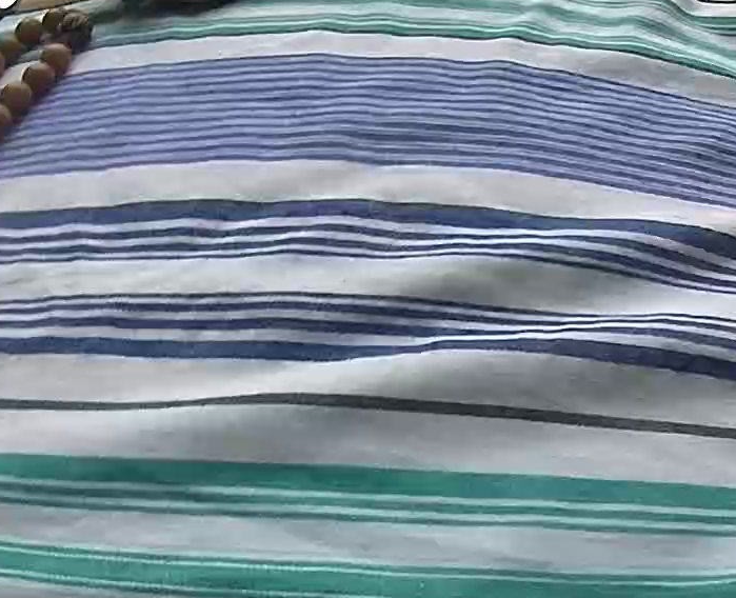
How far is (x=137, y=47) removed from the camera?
208 millimetres

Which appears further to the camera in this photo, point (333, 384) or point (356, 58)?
point (356, 58)

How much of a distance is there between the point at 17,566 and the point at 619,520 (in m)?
0.125

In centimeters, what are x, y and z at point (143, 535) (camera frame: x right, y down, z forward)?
(-4.4, 4.5, 11.6)

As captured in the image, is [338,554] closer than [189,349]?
Yes

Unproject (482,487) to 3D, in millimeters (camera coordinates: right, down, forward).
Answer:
(23, 36, 121)

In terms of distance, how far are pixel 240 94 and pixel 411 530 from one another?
138 millimetres

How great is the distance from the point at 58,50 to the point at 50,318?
11.4cm

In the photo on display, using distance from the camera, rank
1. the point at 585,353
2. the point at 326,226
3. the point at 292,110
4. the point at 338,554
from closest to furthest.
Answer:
1. the point at 338,554
2. the point at 585,353
3. the point at 326,226
4. the point at 292,110

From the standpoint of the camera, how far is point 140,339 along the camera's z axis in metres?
0.141

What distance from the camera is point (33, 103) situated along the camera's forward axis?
0.639ft

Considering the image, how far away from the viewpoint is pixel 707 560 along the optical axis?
11.2cm

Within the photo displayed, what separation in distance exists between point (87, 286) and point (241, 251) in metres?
0.039

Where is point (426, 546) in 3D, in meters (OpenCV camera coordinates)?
(0.012, 0.046, 0.115)

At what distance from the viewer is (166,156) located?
6.83 inches

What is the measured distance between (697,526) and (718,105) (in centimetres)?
14.9

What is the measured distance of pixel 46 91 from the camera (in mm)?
198

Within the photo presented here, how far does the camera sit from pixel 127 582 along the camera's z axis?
11.0cm

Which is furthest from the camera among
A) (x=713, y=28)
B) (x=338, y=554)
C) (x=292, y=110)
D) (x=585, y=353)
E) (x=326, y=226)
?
(x=713, y=28)

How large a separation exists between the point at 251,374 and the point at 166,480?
29mm

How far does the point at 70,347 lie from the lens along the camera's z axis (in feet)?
0.459

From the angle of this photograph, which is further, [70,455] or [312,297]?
[312,297]

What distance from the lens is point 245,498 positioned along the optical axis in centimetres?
12.0
